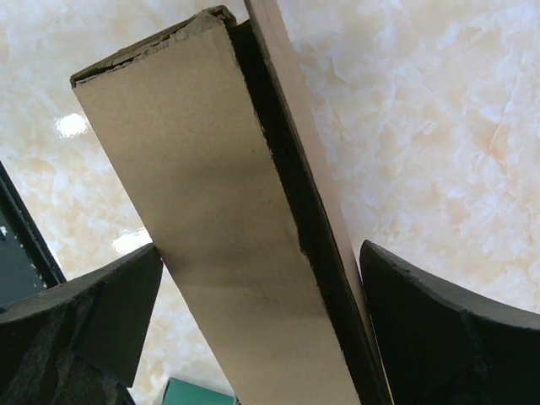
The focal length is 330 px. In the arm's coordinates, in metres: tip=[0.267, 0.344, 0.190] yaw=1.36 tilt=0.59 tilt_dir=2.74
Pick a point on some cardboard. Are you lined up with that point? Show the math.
Cardboard: at (207, 147)
Spot straight below the gripper: (261, 250)
Gap right in the picture: about -0.021 m
Gap up in the picture: about 0.048 m
Picture right, in the arm's axes = (cos(yaw), sin(yaw)) = (cos(1.36), sin(1.36)) = (0.209, 0.978)
Picture up, in the arm's axes = (-sin(yaw), cos(yaw)) = (-0.978, 0.209)
Move = gap right * picture right + gap up * picture up = -0.021 * (0.209, 0.978) + 0.048 * (-0.978, 0.209) = (-0.051, -0.011) m
New position = tip + move = (0.267, 0.344) + (-0.051, -0.011) = (0.216, 0.333) m
Length of the move = sqrt((-0.051)^2 + (-0.011)^2) = 0.052 m
Lined up (within 0.02 m)? 0.052 >= 0.02, so no
